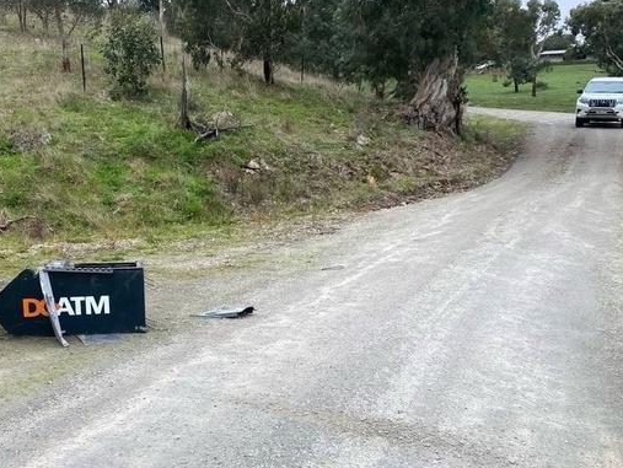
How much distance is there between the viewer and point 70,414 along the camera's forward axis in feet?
18.2

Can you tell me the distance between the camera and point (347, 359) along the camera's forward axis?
677 cm

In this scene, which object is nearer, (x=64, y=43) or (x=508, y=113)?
(x=64, y=43)

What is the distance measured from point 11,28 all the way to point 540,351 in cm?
2606

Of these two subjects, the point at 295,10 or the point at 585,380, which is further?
the point at 295,10

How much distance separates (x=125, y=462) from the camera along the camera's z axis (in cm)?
478

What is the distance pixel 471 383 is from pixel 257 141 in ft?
36.8

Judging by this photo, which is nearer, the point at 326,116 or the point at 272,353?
the point at 272,353

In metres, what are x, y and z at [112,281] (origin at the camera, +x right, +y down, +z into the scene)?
(-1.94, 0.47, 7.36)

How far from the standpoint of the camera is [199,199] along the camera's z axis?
46.5 feet

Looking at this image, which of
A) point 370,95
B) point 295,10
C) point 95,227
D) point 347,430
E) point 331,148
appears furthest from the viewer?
point 370,95

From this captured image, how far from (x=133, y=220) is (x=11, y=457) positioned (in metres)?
8.46

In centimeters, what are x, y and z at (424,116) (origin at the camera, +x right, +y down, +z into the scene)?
(331, -345, 2207)

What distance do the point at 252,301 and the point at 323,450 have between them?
388 cm

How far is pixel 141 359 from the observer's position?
22.3ft

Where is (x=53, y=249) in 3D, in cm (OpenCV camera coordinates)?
(-377, 23, 1105)

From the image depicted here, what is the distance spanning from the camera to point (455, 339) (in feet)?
24.2

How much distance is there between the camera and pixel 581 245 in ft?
38.0

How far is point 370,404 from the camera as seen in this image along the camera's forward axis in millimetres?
5779

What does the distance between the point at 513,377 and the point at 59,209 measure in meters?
8.90

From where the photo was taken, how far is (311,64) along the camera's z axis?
91.6ft

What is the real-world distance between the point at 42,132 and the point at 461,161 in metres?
10.8

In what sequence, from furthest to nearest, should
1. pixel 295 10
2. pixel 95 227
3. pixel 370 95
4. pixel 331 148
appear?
pixel 370 95, pixel 295 10, pixel 331 148, pixel 95 227
